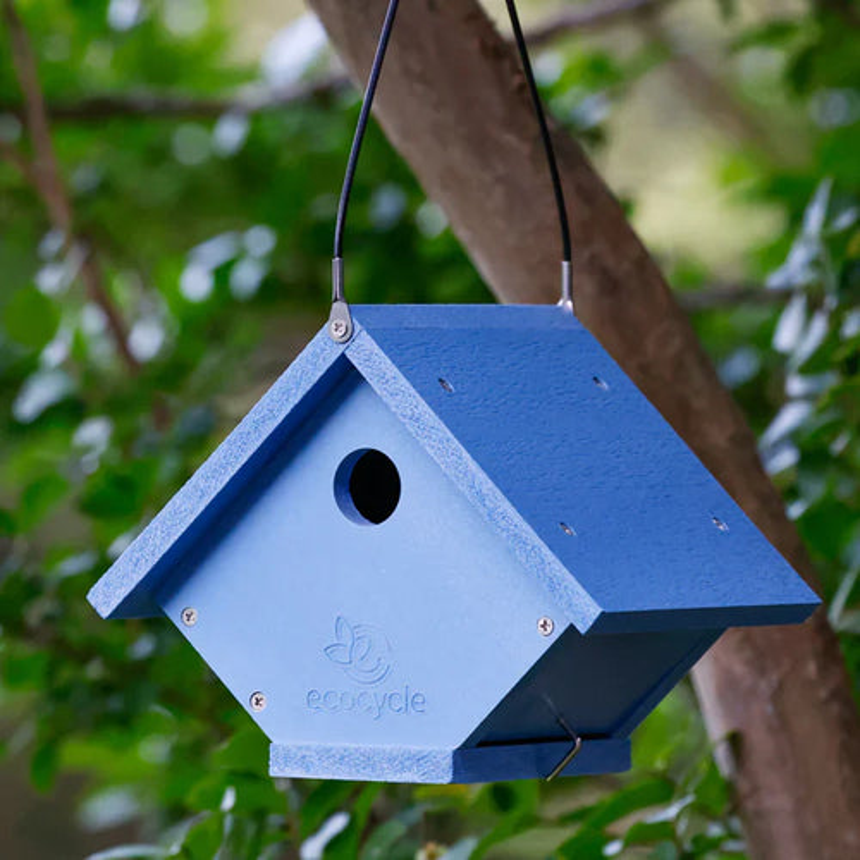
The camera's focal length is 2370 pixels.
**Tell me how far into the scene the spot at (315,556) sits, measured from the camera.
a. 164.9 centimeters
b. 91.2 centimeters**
b

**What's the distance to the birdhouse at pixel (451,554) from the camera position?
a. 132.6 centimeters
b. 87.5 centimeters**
b

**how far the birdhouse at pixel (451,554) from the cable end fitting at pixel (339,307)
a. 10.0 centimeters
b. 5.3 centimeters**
a

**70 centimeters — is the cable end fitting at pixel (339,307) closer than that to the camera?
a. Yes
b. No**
b

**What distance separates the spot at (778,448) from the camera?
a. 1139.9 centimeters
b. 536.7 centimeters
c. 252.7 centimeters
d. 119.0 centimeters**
d

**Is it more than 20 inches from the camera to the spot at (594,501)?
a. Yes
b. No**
a

